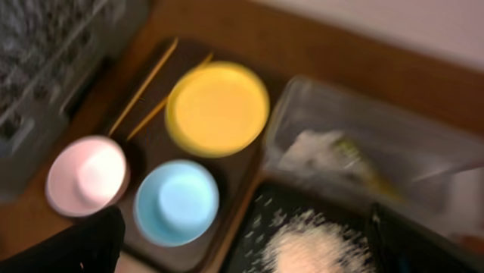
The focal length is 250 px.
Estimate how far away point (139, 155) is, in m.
0.436
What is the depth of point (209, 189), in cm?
39.9
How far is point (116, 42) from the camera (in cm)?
51.1
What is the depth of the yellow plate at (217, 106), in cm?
46.6
